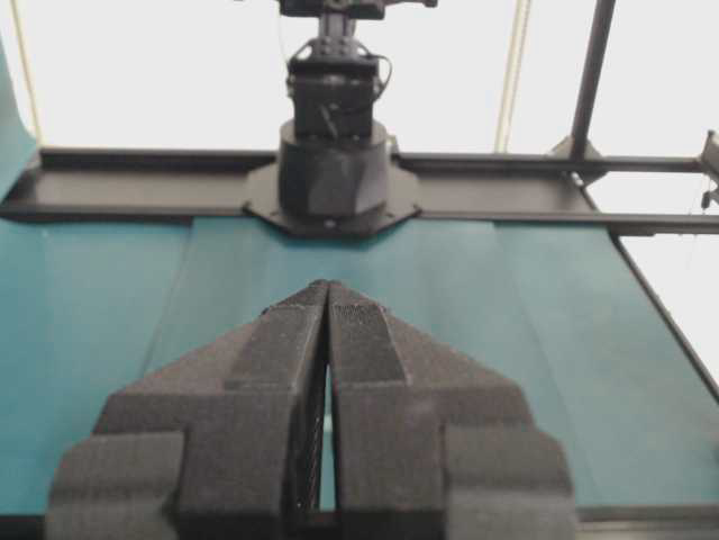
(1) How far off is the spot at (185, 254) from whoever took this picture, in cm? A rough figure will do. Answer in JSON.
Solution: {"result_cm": 66}
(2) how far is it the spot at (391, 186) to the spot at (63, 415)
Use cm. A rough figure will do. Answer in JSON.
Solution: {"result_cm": 43}
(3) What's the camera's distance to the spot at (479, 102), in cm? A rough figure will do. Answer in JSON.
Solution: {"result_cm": 136}
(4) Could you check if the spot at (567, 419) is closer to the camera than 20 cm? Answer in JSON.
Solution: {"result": false}
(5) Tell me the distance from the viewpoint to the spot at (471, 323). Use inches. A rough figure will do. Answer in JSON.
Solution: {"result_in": 22}
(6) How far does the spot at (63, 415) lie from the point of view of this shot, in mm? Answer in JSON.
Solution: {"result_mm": 463}
